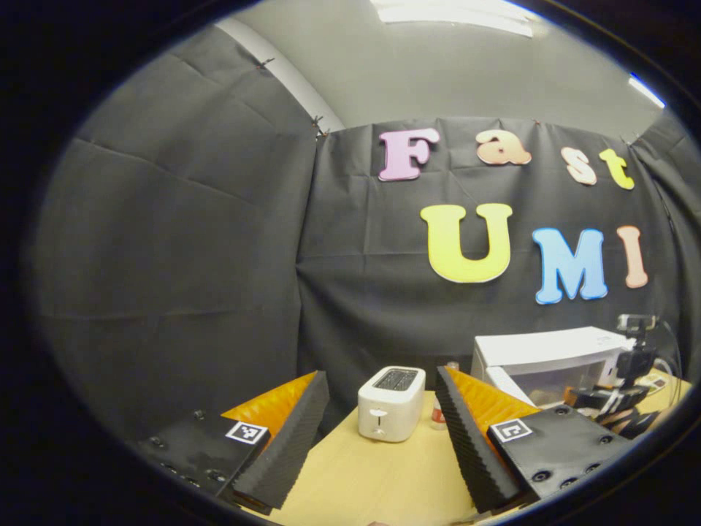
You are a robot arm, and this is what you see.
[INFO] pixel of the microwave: (542, 351)
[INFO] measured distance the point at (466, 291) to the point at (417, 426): 0.530m
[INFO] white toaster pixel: (392, 402)
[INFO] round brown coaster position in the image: Not in this picture
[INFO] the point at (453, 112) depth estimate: 1.870m
